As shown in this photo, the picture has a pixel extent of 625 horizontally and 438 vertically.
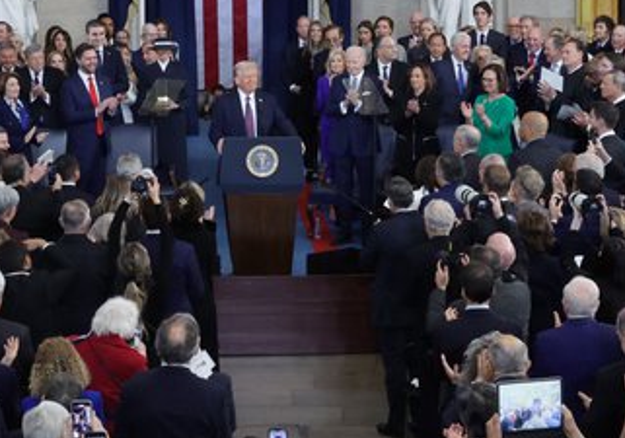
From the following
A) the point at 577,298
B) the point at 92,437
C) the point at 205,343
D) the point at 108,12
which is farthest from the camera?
the point at 108,12

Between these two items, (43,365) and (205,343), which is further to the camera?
(205,343)

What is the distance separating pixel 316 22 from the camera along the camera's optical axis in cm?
2155

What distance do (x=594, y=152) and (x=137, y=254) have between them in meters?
4.62

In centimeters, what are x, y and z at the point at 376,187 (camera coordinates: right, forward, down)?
(59, 1865, -29)

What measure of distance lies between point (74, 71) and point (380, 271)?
6.78 m

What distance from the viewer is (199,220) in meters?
12.8

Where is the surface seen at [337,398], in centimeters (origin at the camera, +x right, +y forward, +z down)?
(18, 1432, 127)

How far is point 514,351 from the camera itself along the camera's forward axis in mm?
8543

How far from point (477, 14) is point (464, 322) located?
35.3 ft

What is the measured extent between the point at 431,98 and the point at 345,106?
0.78 metres

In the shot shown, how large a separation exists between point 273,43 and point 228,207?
835cm

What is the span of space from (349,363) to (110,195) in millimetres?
3593

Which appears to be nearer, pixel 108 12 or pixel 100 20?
pixel 100 20

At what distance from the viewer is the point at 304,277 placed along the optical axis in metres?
16.0

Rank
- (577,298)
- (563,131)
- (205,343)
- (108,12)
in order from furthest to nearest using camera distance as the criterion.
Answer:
(108,12) → (563,131) → (205,343) → (577,298)

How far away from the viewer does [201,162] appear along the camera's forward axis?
21.3 m

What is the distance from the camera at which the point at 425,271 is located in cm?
1264

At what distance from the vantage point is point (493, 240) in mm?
11194

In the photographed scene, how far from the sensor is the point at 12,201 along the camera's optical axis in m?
12.1

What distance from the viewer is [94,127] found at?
60.2 ft

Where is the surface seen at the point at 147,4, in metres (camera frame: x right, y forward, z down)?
(-2.01, 24.44, -2.60)

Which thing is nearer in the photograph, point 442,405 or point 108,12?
point 442,405
